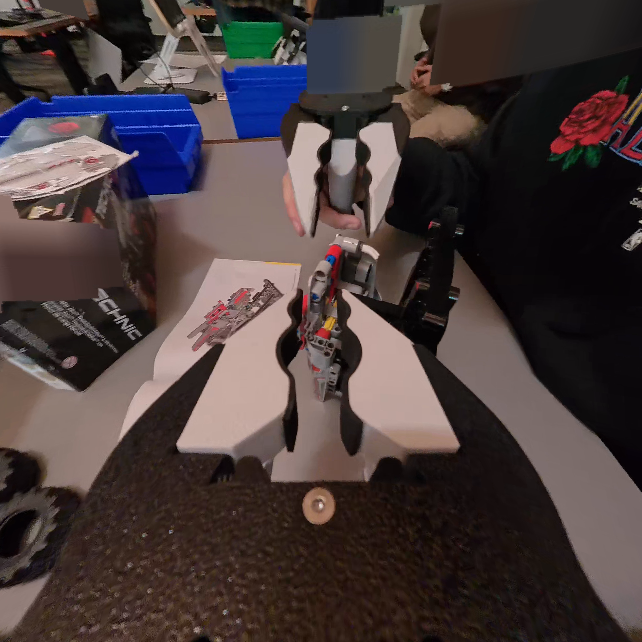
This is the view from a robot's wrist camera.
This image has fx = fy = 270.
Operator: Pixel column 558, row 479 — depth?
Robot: ~22.6 centimetres
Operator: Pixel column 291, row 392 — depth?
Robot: ~7.8 centimetres
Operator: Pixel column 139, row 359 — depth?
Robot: ~28.9 centimetres
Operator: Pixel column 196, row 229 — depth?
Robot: ~43.5 centimetres
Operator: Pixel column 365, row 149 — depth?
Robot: ~19.2 centimetres
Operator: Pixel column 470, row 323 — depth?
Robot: ~32.7 centimetres
